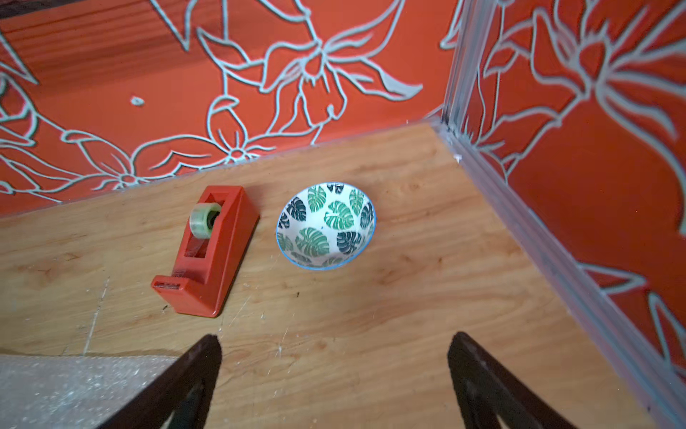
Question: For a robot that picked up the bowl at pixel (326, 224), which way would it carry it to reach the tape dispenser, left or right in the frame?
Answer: left

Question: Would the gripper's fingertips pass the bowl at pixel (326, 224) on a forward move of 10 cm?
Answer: No

